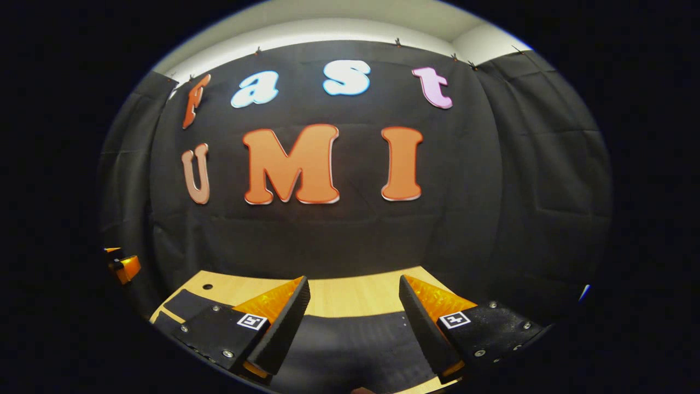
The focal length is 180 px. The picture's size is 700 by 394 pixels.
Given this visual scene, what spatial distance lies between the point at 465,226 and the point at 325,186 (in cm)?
74.0

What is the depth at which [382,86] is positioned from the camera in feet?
2.01

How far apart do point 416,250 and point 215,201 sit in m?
0.95

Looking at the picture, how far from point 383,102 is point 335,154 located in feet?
1.11

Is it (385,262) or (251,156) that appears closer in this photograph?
(251,156)

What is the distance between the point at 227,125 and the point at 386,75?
768mm

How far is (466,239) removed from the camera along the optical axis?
31.22 inches

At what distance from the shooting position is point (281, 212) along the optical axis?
0.67 m

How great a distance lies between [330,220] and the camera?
0.69 metres

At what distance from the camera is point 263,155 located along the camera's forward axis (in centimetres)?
61.6

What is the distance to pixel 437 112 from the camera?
65.8cm

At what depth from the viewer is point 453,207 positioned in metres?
0.74

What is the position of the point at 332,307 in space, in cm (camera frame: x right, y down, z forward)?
(-6.8, 43.2, 52.2)

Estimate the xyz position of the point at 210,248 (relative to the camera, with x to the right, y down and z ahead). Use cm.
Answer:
(-67.9, 25.9, 61.2)

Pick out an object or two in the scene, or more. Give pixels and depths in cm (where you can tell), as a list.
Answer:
- black booth cloth (350, 235): 71.0 cm
- jeans (350, 339)

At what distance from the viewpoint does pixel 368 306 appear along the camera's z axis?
518mm
